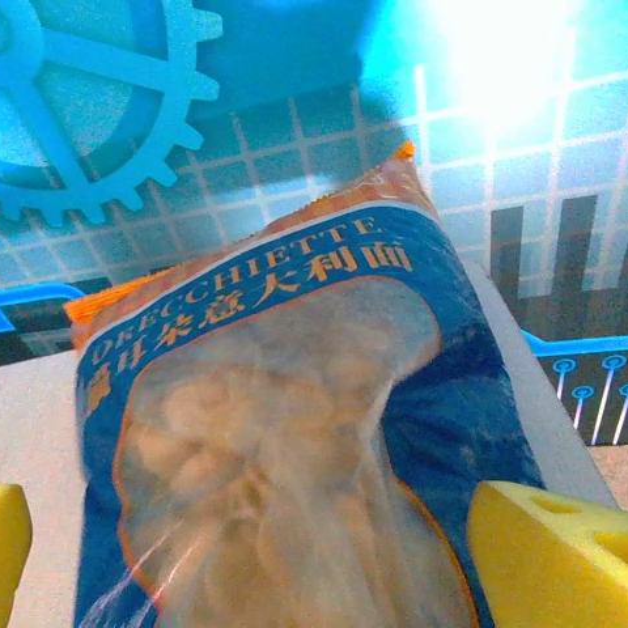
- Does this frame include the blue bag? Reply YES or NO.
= YES.
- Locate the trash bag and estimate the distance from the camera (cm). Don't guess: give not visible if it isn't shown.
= not visible
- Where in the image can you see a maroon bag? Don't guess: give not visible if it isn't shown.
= not visible
